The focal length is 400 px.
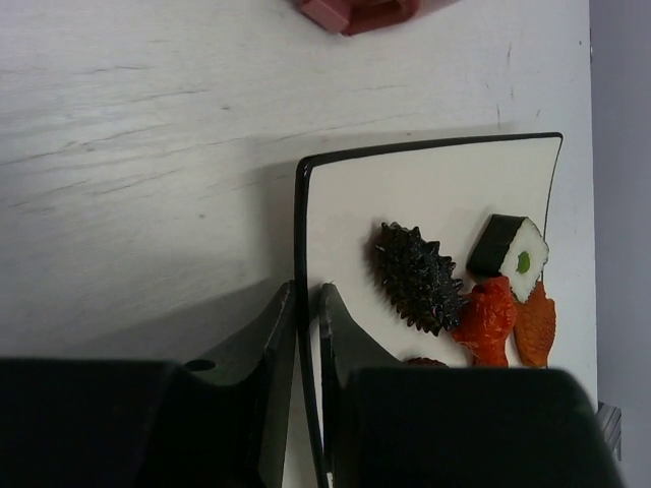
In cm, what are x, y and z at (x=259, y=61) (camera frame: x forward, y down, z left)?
(14.2, -6.7, 2.4)

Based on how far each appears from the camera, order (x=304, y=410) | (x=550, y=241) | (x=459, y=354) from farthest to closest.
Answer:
(x=550, y=241) > (x=459, y=354) > (x=304, y=410)

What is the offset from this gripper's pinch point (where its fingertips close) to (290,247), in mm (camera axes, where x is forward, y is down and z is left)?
(7, -17, 8)

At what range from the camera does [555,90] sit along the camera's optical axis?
316 millimetres

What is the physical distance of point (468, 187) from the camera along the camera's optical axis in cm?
22.1

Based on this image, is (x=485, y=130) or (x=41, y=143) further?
(x=485, y=130)

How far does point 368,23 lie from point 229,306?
0.12 m

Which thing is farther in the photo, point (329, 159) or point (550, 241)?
point (550, 241)

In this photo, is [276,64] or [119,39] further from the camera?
[276,64]

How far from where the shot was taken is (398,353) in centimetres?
19.5

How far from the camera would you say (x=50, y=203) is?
0.10 meters

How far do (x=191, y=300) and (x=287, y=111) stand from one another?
0.08m

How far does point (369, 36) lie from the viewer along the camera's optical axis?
0.578 ft

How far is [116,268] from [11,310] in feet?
0.09

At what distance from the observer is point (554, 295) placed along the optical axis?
349 mm

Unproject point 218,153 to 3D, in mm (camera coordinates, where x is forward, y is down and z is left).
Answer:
(134, -33, 36)

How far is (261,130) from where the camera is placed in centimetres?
14.4

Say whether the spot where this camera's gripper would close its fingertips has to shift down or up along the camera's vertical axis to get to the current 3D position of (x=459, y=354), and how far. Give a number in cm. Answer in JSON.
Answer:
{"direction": "down", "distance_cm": 4.5}

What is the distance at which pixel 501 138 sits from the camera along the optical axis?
24.7 cm

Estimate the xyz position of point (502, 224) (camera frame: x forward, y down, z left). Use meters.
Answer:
(0.232, -0.015, -0.103)

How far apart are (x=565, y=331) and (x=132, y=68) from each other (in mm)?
407

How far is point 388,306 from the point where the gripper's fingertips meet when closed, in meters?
0.05

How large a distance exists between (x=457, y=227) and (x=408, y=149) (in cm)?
5.6

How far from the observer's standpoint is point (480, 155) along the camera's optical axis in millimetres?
228

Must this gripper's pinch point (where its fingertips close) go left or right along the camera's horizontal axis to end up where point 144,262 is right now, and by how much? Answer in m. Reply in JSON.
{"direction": "left", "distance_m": 0.049}

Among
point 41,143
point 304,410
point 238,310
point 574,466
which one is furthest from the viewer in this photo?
point 304,410
